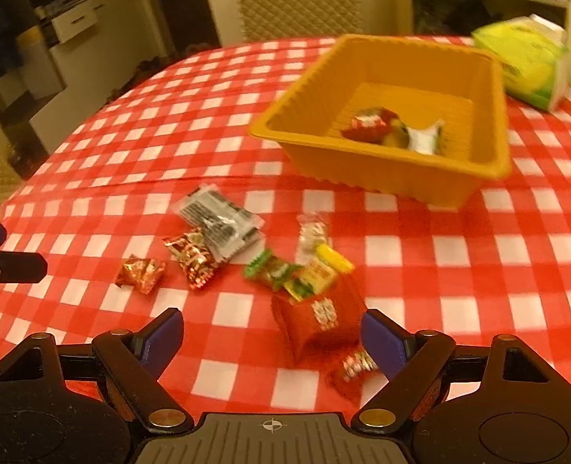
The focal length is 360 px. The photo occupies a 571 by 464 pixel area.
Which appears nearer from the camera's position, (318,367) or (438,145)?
(318,367)

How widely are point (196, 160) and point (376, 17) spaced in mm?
1213

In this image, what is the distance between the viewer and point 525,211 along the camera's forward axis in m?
0.271

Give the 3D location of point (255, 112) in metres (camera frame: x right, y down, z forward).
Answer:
(-0.039, -0.158, 0.455)

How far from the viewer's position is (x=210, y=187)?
13.46 inches

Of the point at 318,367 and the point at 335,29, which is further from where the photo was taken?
the point at 335,29

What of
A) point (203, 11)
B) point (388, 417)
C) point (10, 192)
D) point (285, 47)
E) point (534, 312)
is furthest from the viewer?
point (203, 11)

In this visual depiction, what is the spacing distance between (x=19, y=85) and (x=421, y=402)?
9.164 ft

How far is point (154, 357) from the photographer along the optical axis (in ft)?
0.322

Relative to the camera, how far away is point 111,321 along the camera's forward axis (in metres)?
0.270

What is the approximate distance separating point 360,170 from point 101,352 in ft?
0.848

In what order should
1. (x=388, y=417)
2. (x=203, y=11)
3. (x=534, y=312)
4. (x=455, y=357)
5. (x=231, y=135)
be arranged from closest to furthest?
(x=388, y=417), (x=455, y=357), (x=534, y=312), (x=231, y=135), (x=203, y=11)

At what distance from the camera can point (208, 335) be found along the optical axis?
0.823 ft

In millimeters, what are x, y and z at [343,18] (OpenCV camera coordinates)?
(204, -730, 1063)

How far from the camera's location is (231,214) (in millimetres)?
299

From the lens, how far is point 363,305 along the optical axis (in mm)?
240

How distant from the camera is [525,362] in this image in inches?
2.84

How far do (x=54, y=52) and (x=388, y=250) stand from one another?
2429mm

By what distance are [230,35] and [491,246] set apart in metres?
1.458

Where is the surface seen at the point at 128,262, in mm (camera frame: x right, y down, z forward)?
(-137, 27, 291)

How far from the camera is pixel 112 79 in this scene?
7.738ft

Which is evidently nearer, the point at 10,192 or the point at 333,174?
the point at 333,174

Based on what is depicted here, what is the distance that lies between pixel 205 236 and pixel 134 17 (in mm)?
3065
